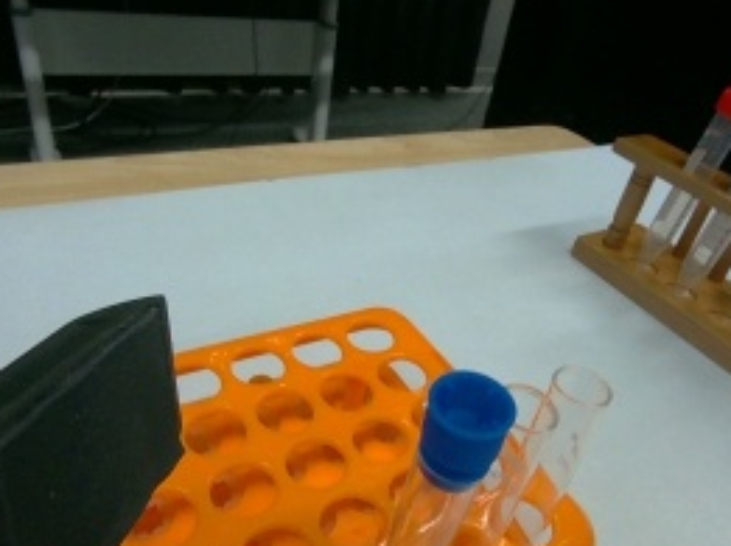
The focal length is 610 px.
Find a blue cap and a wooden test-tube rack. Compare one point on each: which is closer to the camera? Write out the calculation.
Blue cap: at (469, 421), depth ≈ 11.0 cm
Wooden test-tube rack: at (723, 317), depth ≈ 36.0 cm
Depths: 11.0 < 36.0
Closer to the camera: blue cap
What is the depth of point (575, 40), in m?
1.304
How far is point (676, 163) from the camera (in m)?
0.350
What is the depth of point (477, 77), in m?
2.686
